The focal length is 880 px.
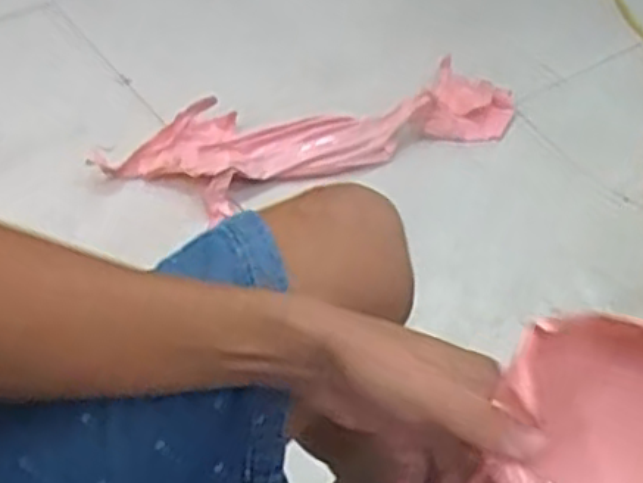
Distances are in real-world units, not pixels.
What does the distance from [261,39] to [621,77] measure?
79.9cm

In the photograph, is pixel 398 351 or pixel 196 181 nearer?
pixel 398 351

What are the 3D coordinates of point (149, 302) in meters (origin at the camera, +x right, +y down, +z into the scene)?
(-0.081, 0.029, 0.413)

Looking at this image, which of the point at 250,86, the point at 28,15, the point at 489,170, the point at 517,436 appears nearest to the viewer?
the point at 517,436

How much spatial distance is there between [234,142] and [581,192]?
52.5 cm

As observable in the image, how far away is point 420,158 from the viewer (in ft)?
4.43

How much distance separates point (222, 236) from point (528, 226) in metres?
0.87

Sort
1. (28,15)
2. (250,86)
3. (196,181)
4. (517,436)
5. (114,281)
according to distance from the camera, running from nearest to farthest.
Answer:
(517,436), (114,281), (196,181), (28,15), (250,86)

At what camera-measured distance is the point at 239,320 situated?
0.41 meters

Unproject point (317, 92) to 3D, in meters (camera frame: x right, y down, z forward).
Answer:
(-0.010, -0.333, 1.963)

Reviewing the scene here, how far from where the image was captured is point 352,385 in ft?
1.32

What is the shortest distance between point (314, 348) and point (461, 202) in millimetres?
926

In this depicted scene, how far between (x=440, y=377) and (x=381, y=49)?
62.58 inches

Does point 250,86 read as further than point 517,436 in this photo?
Yes

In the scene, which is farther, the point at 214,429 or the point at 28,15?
the point at 28,15

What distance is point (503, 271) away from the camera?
4.104ft

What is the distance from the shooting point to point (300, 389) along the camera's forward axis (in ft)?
1.38

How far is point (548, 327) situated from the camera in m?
0.38

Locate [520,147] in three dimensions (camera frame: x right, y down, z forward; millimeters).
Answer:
(310, -146, 1377)

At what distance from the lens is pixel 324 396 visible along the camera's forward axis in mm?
415

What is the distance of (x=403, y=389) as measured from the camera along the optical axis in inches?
15.38

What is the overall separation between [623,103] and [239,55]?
85.4cm

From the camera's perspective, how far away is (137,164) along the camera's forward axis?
1.24 meters
